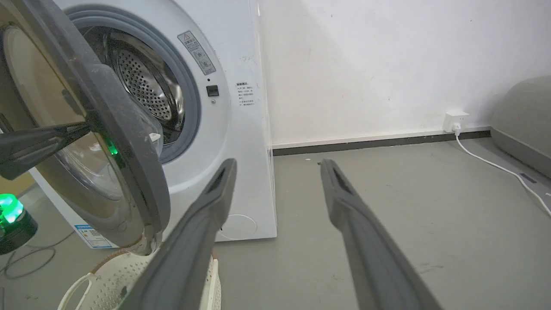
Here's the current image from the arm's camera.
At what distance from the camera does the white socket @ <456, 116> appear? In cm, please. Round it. The camera is 98 cm from the white socket @ <456, 116>.
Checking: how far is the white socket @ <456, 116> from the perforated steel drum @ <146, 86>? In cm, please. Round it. approx 138 cm
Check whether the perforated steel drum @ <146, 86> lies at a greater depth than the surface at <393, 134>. No.
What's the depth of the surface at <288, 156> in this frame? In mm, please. Looks like 1075 mm.
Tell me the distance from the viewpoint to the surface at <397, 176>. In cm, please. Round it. 87 cm.
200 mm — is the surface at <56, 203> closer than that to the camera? No.
